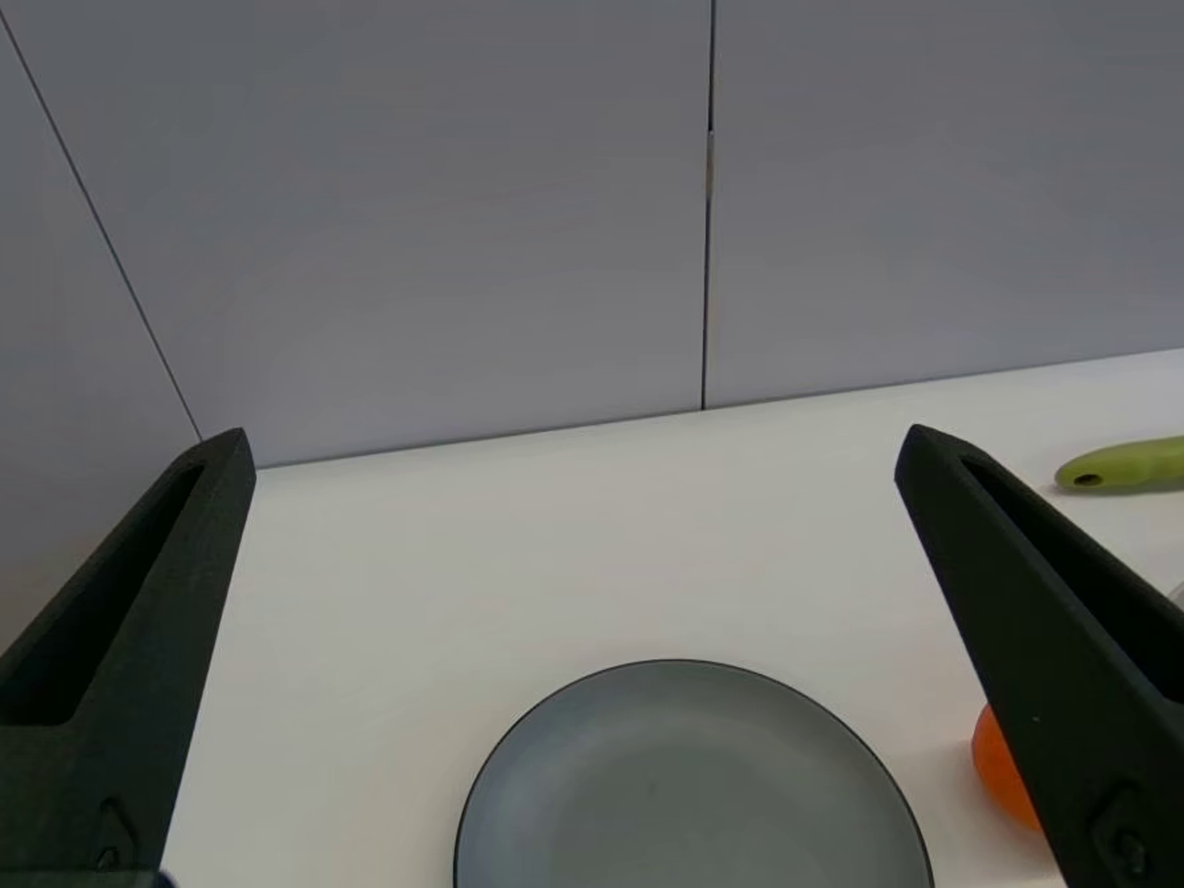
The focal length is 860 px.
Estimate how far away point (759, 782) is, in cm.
44.9
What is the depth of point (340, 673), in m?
0.55
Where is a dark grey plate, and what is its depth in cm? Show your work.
Position in the image: (685, 812)
Endpoints: (467, 803), (902, 796)
Size in pixels = sqrt((902 - 467)^2 + (803 - 796)^2) = 435 px
True size: about 21.7 cm
Distance from the camera = focal length * true size / size in pixels = 860 * 21.7 / 435 = 42.9 cm
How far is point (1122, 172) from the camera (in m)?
0.57
